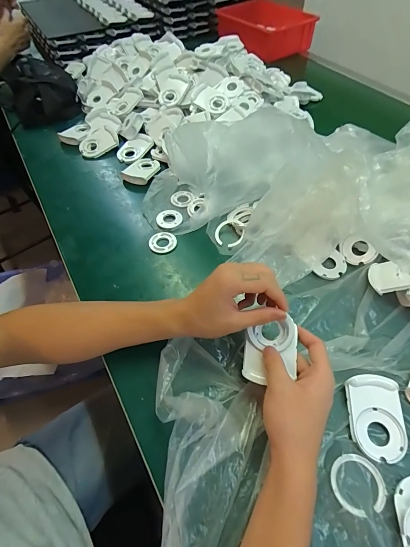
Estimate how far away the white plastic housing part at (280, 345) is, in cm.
34.0
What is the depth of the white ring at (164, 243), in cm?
49.8
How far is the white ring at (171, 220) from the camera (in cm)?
53.0
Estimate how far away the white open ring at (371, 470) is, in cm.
29.9
